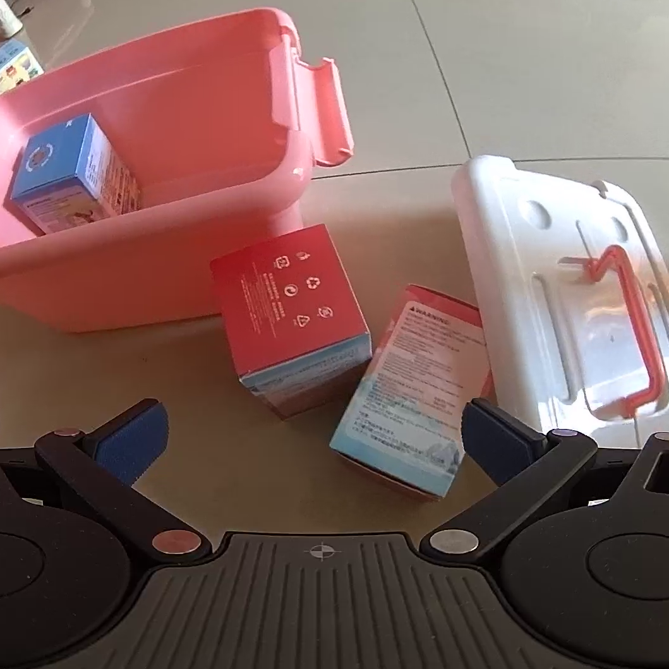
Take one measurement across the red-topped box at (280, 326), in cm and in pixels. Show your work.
Physical span ≈ 6.5 cm
Edge pixels: (228, 345), (356, 299)
Span in pixels = √((356 - 228)² + (345 - 299)²) = 136 px
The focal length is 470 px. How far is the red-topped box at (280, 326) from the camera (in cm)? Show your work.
Depth = focal length · physical span / span in pixels = 470 · 6.5 / 136 = 22.5 cm
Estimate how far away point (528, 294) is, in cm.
23.8
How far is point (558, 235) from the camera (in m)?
0.270
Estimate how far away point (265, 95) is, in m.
0.353
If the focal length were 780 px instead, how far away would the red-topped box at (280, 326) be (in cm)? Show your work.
Depth = focal length · physical span / span in pixels = 780 · 6.5 / 136 = 37.3 cm
